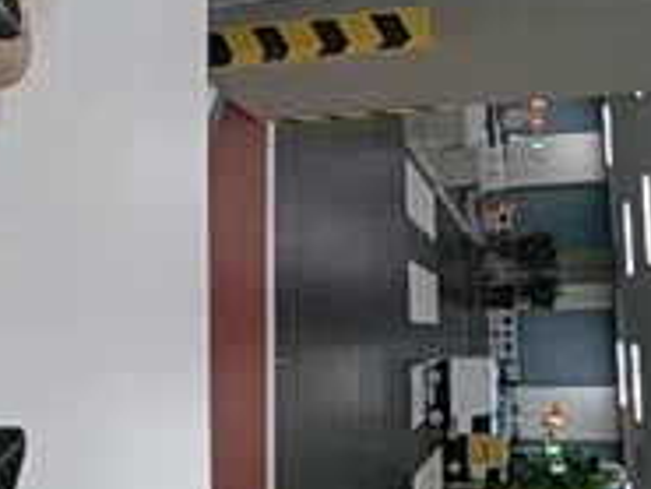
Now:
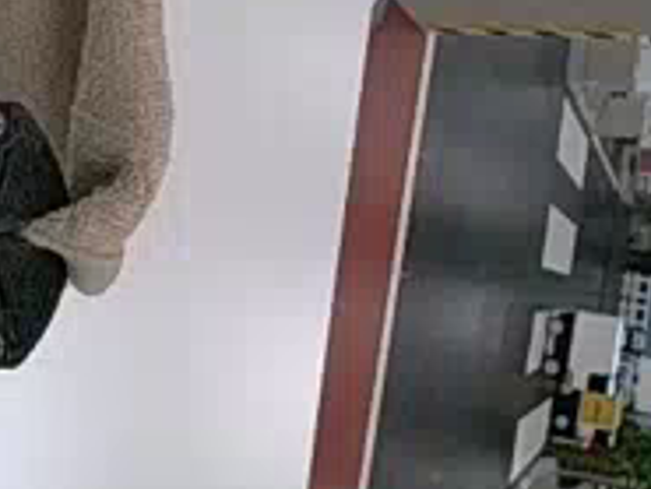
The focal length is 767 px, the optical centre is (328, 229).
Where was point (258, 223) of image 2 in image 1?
[125, 444]
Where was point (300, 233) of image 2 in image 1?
[169, 435]
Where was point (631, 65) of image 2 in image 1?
[461, 119]
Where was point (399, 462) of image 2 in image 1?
out of view
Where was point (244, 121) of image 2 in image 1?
[97, 353]
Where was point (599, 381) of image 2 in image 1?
[482, 422]
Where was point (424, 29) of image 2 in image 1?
[263, 121]
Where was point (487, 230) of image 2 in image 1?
[353, 299]
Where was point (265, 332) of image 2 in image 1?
out of view
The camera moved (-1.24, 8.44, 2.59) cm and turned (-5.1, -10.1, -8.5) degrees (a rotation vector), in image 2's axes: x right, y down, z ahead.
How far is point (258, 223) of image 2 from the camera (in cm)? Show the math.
Same point in image 1: (125, 444)
Lens distortion: small
Without the rotation = (125, 444) rotated by (5.1, 10.1, 8.5) degrees = (244, 346)
Shift in y = 346 - 223 = 123 px
Pixels from centre = 346 - 229 = 117 px
Depth = (focal length * move down - pixels from centre * move ahead) / shift = (767 * 8.44 - 117 * 2.59) / 123 = (6473.48 - 303.03) / 123 = 6170.45 / 123 = 50.2 cm
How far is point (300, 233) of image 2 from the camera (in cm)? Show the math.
Same point in image 1: (169, 435)
Lens distortion: small
Without the rotation = (169, 435) rotated by (5.1, 10.1, 8.5) degrees = (285, 345)
Shift in y = 345 - 233 = 112 px
Pixels from centre = 345 - 229 = 116 px
Depth = (focal length * move down - pixels from centre * move ahead) / shift = (767 * 8.44 - 116 * 2.59) / 112 = (6473.48 - 300.44) / 112 = 6173.04 / 112 = 55.1 cm
